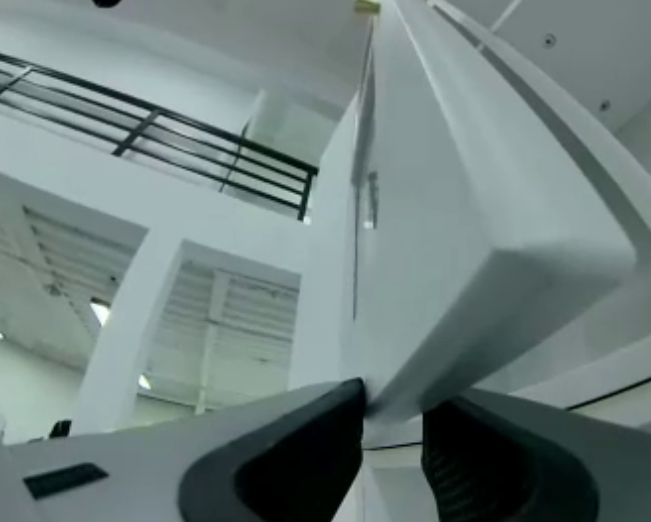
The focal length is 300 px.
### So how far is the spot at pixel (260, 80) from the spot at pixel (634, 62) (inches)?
146.7 inches

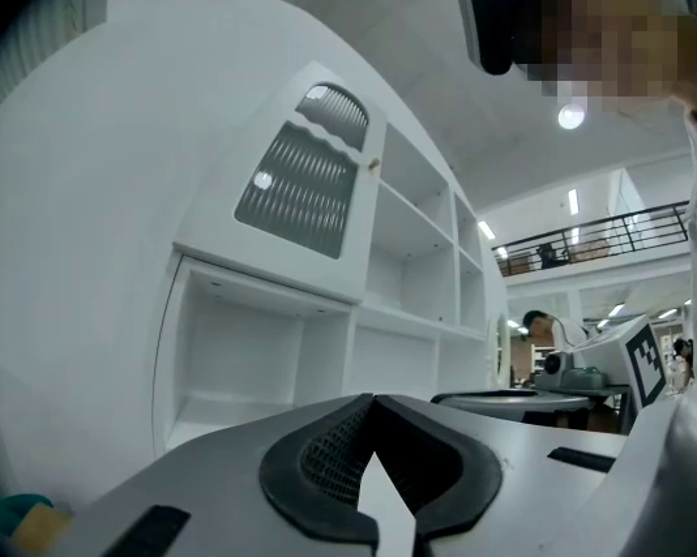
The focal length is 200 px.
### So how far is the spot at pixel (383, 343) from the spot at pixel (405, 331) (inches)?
3.7 inches

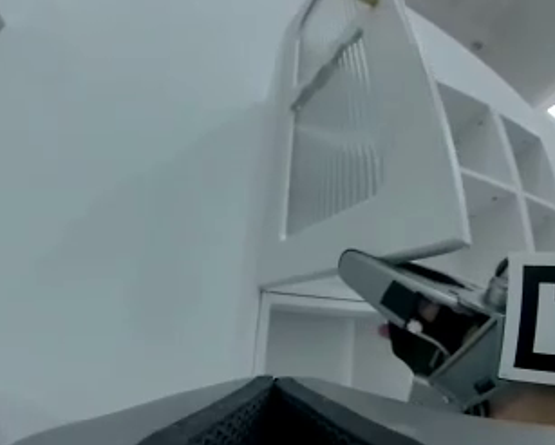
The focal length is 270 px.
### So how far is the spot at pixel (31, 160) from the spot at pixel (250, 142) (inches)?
25.8 inches

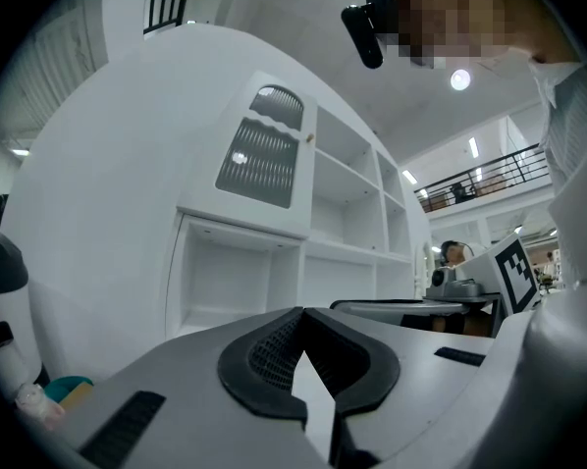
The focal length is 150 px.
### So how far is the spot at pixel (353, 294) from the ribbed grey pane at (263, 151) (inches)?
31.2 inches

